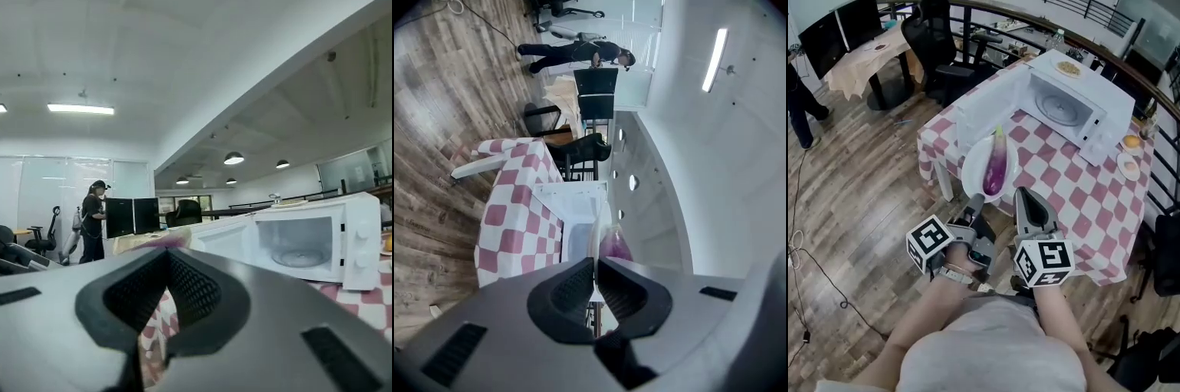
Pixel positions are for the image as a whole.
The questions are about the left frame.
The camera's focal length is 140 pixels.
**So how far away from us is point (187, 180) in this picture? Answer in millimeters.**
About 5874mm.

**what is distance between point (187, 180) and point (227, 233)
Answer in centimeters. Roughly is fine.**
About 544cm.

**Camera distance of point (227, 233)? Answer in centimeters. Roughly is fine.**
About 50cm.

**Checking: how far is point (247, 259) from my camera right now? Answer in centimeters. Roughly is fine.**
About 55cm.

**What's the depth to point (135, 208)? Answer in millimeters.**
About 1787mm.

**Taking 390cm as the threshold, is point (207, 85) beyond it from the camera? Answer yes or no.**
No.

